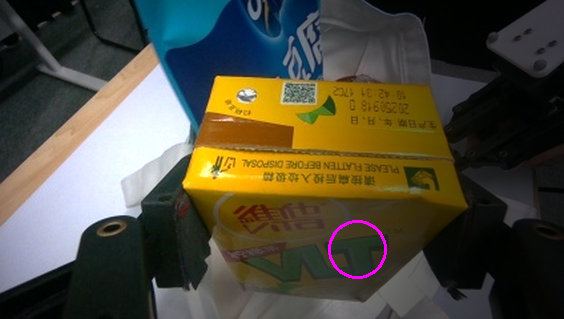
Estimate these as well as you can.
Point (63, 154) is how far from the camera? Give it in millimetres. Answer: It's about 382 millimeters away.
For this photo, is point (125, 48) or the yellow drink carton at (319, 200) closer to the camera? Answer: Closer: the yellow drink carton at (319, 200)
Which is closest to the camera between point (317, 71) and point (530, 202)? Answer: The closer one is point (317, 71).
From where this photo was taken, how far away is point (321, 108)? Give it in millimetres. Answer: About 69 millimeters.
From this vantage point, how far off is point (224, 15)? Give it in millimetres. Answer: Approximately 124 millimeters.
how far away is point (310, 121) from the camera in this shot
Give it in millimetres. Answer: Around 67 millimeters.
